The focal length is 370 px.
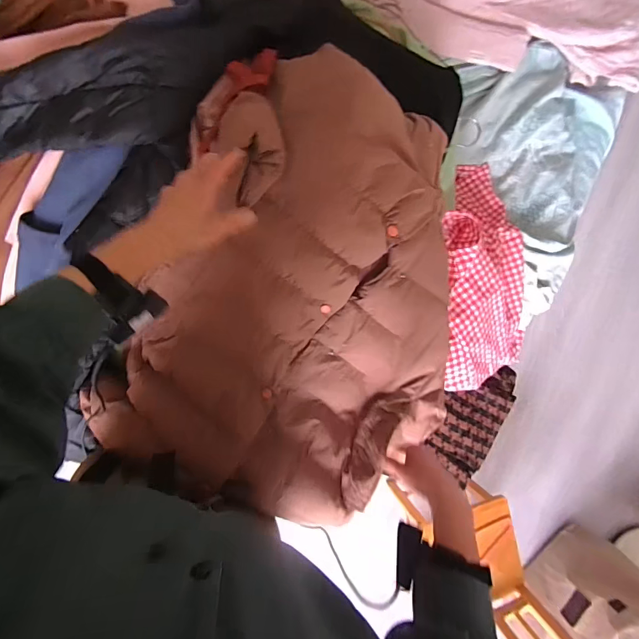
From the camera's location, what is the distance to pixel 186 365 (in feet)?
1.970

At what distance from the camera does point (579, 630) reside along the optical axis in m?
1.317

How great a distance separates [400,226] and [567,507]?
1.567 m

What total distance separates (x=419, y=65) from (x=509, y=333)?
0.639m

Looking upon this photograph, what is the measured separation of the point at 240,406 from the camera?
2.008ft

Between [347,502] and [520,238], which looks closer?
[347,502]

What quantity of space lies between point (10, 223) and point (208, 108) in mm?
412

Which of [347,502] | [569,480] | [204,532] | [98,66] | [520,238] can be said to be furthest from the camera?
[569,480]

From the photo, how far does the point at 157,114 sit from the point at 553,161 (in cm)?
96.3

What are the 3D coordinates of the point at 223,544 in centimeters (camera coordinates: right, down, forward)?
(-7.5, 17.0, 28.8)

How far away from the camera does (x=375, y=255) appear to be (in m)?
0.582

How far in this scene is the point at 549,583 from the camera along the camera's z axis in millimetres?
1543

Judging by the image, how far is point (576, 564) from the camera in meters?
1.385

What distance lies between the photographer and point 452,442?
0.963 metres

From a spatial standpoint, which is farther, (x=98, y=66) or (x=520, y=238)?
(x=520, y=238)

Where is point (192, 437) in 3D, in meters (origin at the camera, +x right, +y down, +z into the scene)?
(-0.211, 0.191, 0.599)

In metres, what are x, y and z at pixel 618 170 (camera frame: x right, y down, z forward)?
(1.165, -0.597, 1.547)

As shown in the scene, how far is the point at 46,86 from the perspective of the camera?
1.654ft

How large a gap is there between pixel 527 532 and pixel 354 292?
145.3cm

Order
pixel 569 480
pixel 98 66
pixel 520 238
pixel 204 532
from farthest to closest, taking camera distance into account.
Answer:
pixel 569 480
pixel 520 238
pixel 98 66
pixel 204 532

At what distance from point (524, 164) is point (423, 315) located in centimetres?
60.9

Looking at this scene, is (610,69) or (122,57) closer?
(122,57)

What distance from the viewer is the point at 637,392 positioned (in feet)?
5.274
